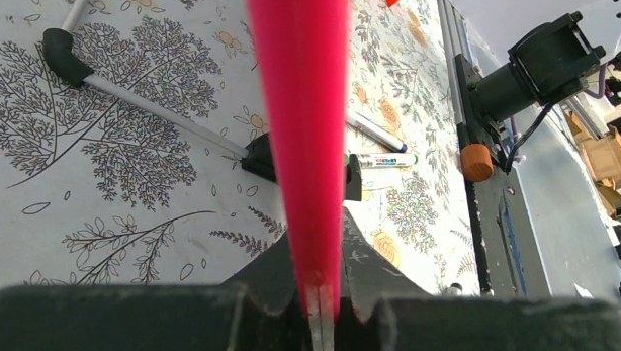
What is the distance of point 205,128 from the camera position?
8.86 inches

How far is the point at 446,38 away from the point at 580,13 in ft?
0.704

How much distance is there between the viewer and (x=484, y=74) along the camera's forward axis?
71.5cm

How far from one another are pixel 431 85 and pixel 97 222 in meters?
0.418

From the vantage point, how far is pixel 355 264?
0.090 meters

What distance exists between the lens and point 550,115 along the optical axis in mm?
945

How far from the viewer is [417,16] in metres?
0.596

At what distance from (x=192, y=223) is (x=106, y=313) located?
16.7 centimetres

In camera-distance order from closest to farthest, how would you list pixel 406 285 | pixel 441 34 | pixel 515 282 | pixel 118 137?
pixel 406 285 < pixel 118 137 < pixel 515 282 < pixel 441 34

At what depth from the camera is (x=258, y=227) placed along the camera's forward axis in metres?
0.221

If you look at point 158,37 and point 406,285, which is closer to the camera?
point 406,285

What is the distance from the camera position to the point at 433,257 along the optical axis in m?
0.323

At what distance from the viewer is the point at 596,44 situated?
0.451m

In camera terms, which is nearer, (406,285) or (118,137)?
(406,285)

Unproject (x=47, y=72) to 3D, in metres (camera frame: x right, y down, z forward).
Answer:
(-0.108, -0.042, 0.180)

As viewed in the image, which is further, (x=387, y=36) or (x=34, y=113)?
(x=387, y=36)

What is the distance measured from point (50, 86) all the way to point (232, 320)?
18.1cm

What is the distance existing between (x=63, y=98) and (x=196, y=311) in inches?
7.00

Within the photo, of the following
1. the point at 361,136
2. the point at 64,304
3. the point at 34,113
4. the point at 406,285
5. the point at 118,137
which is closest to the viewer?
the point at 64,304

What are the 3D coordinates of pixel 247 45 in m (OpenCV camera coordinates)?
(-0.041, -0.086, 0.285)

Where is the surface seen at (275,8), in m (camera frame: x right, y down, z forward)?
(-0.003, -0.016, 0.042)

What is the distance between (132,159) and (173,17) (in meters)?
0.101

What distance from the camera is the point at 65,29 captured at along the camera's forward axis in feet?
0.634
